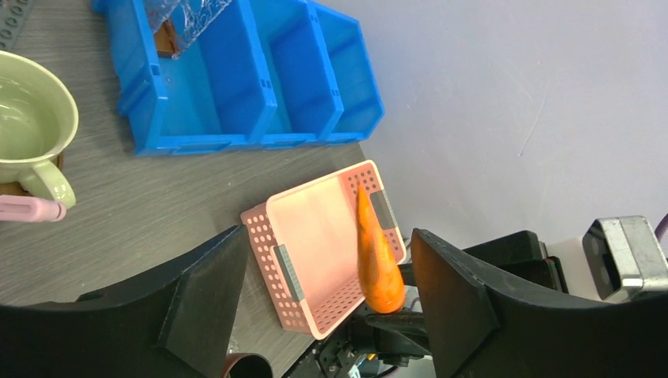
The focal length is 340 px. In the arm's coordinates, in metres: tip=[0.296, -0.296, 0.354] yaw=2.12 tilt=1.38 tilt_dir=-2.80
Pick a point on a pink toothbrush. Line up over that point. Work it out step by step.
Pink toothbrush: pixel (21, 209)
Spot straight below the gripper: (96, 294)
Offset right in the image ≈ -0.091 m
Offset up in the image ≈ 0.028 m
Image right, in the arm's axes = (cos(yaw), sin(yaw)) = (cos(2.12), sin(2.12)) = (-0.522, 0.853)
Image up, in the arm's axes = (-sin(yaw), cos(yaw)) = (-0.853, -0.522)
Move = offset right × image right + offset up × image up = -0.091 × (-0.522, 0.853) + 0.028 × (-0.853, -0.522) = (0.024, -0.092) m
Target = tip + move = (0.296, -0.296) + (0.024, -0.092) = (0.320, -0.388) m
Distance to move = √(0.024² + (-0.092)²) = 0.095 m
Lined up to begin with (within 0.02 m)? 0.095 ≥ 0.02, so no
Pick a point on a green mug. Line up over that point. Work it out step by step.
Green mug: pixel (38, 105)
Spot straight below the gripper: (96, 294)
Offset right in the image ≈ -0.102 m
Offset up in the image ≈ 0.144 m
Image right, in the arm's axes = (cos(yaw), sin(yaw)) = (cos(2.12), sin(2.12)) = (-0.522, 0.853)
Image up, in the arm's axes = (-sin(yaw), cos(yaw)) = (-0.853, -0.522)
Move = offset right × image right + offset up × image up = -0.102 × (-0.522, 0.853) + 0.144 × (-0.853, -0.522) = (-0.070, -0.162) m
Target = tip + move = (0.296, -0.296) + (-0.070, -0.162) = (0.226, -0.458) m
Distance to move = √((-0.070)² + (-0.162)²) = 0.176 m
Lined up to begin with (within 0.02 m)? 0.176 ≥ 0.02, so no
